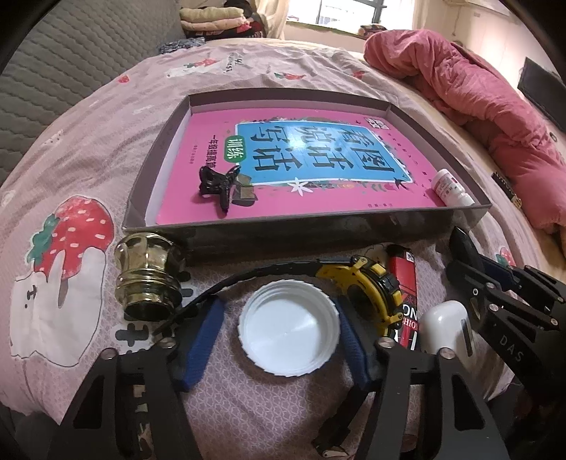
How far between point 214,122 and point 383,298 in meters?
0.24

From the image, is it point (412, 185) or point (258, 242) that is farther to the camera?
point (412, 185)

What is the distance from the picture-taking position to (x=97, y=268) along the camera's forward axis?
108 millimetres

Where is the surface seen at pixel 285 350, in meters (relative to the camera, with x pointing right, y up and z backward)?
(0.003, -0.053, -0.098)

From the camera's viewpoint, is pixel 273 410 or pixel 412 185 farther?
pixel 412 185

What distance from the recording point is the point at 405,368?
0.06 metres

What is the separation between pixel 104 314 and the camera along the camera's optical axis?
0.10 meters

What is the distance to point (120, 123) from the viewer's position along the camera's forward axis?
22.1cm

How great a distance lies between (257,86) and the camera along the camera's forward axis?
1.040 feet

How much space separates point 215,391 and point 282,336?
0.05 meters

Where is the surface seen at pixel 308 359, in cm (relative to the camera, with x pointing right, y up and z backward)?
(1.4, -5.8, -9.6)

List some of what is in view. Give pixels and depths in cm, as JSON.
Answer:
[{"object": "black hair clip", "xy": [216, 184], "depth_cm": 13.7}, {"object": "white earbud case", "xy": [446, 329], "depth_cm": 9.6}, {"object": "yellow-and-black watch", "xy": [368, 287], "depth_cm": 10.2}, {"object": "brass knob", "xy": [149, 280], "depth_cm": 8.5}, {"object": "white screw cap", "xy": [288, 334], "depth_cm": 10.3}]

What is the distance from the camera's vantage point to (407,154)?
21.6cm

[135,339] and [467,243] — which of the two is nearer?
[135,339]

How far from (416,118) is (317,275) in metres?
0.43

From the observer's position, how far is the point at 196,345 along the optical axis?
74 millimetres

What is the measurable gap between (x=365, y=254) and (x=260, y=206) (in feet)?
0.26

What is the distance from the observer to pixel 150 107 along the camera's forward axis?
252 millimetres
